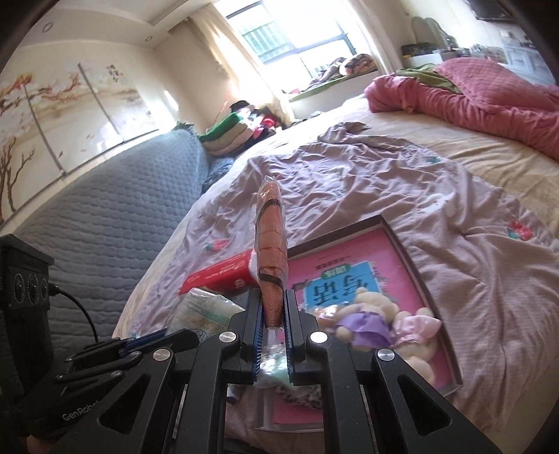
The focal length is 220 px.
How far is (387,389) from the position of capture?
0.048 m

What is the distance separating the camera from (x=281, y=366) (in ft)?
0.655

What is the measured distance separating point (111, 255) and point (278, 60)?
3.552 metres

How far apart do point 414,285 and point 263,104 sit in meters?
2.714

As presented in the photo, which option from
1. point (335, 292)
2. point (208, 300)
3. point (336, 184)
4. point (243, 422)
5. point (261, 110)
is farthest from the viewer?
point (261, 110)

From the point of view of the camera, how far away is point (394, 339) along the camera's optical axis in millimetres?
184

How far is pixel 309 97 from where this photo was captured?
2.392 meters

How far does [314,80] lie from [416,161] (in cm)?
312.7

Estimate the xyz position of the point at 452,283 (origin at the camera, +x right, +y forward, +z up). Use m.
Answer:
(0.224, 0.201, -0.055)

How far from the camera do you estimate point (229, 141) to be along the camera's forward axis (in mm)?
1813

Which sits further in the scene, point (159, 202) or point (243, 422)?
point (159, 202)

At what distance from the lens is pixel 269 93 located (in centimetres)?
215.9

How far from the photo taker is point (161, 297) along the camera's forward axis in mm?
555

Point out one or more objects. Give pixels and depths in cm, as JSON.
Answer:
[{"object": "orange pack", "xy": [270, 244], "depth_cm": 11.9}]

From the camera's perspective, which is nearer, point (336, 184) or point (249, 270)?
point (249, 270)

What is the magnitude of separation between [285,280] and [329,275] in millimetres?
243

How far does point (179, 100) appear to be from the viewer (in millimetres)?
2137

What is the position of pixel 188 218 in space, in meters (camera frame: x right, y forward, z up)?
(-0.458, 1.066, 0.112)
